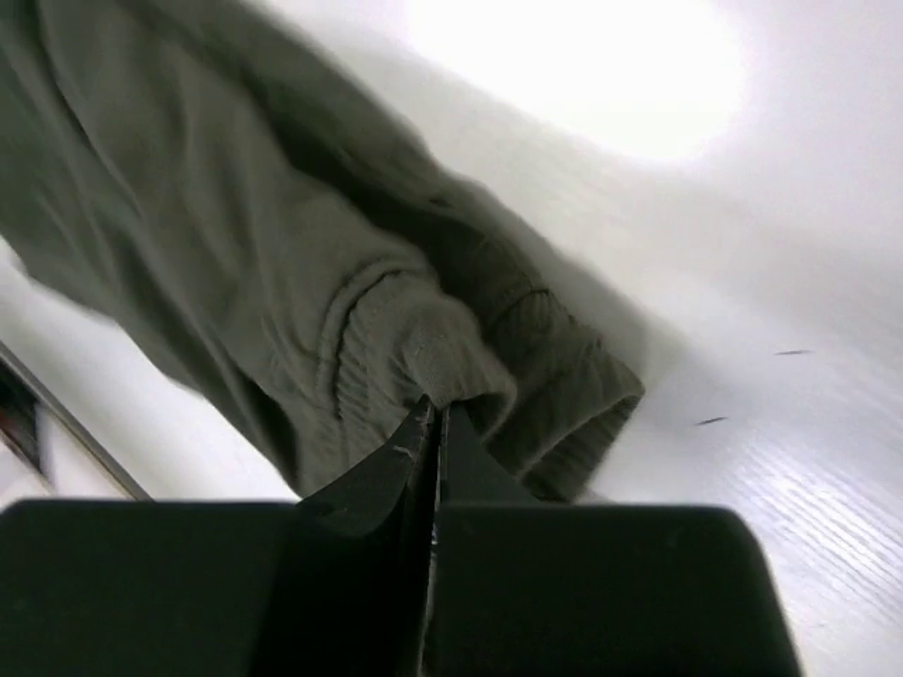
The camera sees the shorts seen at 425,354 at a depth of 16 centimeters.
